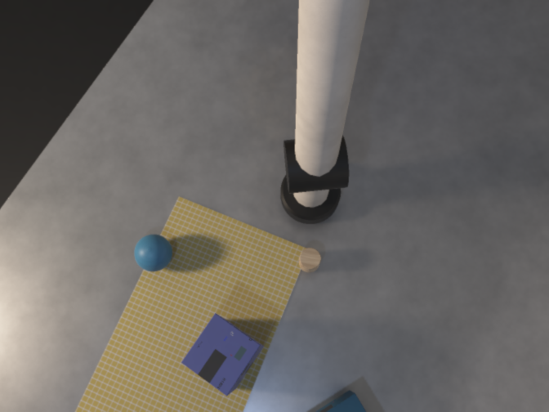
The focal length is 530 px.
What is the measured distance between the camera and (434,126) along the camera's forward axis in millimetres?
921

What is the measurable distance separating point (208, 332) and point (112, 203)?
32.0 cm

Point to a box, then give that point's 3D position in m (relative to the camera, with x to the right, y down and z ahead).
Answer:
(222,355), at (-0.068, 0.196, 0.690)

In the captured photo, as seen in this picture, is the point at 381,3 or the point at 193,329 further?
the point at 381,3

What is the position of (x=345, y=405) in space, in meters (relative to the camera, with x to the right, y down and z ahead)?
(0.099, 0.279, 0.738)

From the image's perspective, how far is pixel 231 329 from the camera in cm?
69.9

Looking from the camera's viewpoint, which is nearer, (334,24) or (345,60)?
(334,24)

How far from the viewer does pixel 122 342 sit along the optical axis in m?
0.83

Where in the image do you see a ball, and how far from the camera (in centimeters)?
(153, 253), 80.7 centimeters

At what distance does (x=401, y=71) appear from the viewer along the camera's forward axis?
37.39 inches

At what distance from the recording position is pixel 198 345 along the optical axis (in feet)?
2.28

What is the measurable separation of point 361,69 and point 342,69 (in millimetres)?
492

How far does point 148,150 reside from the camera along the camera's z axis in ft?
3.01

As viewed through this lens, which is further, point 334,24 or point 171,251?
point 171,251

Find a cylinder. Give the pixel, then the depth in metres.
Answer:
(310, 260), 0.819 metres

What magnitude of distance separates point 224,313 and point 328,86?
1.505 ft

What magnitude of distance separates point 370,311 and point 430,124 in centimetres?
34.2

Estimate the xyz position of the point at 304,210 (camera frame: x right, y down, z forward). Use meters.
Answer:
(0.048, 0.007, 0.848)

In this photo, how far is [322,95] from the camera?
520 mm

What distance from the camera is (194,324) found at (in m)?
0.83
